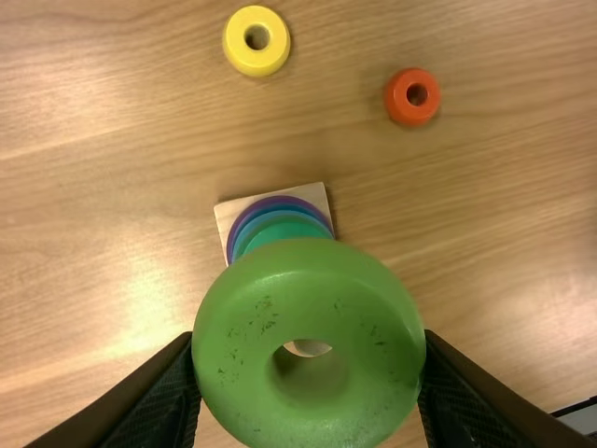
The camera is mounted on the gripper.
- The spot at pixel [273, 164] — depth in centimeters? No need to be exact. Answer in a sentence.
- The distance from the camera to the spot at pixel [273, 164] is 29 cm.
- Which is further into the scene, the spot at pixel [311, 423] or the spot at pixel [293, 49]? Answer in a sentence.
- Depth comparison of the spot at pixel [311, 423] and the spot at pixel [293, 49]: the farther is the spot at pixel [293, 49].
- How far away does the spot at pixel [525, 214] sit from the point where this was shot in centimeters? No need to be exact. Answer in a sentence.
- The distance from the camera to the spot at pixel [525, 214] is 32 cm.
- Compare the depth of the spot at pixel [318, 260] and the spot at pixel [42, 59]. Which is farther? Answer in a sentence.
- In terms of distance to the camera, between the spot at pixel [318, 260] and the spot at pixel [42, 59] the larger belongs to the spot at pixel [42, 59].
